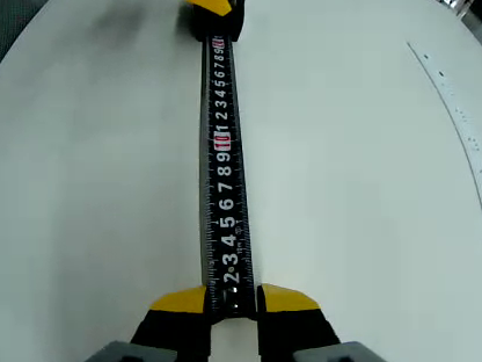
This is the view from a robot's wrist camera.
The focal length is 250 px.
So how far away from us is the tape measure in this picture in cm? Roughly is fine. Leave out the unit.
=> 12
